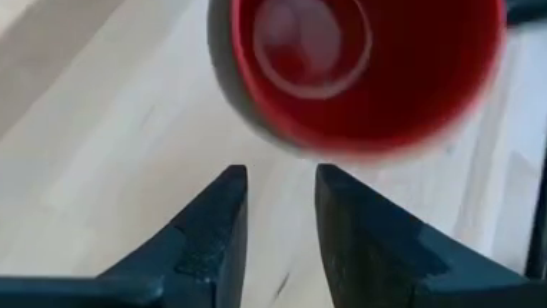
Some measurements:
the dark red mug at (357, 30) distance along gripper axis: 4 inches
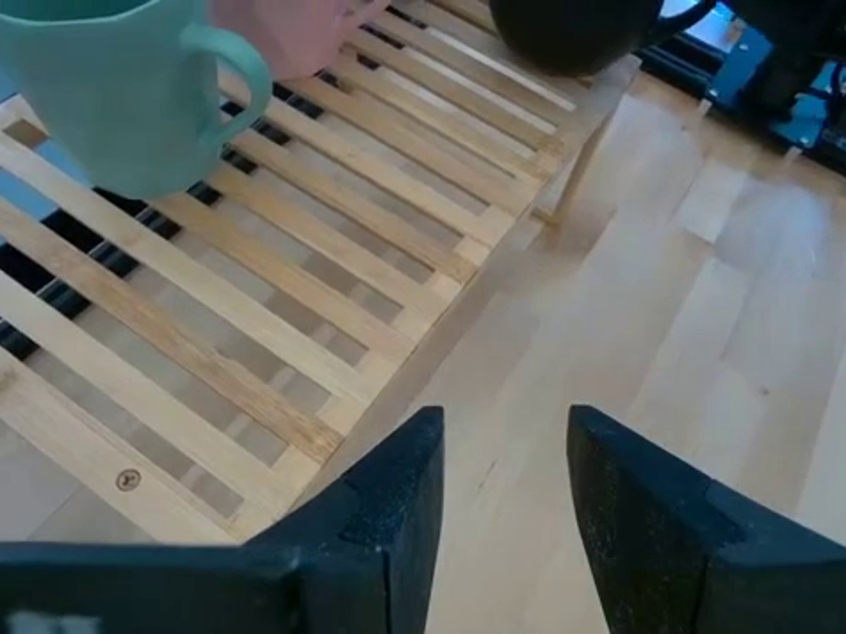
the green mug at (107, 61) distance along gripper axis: 5 inches
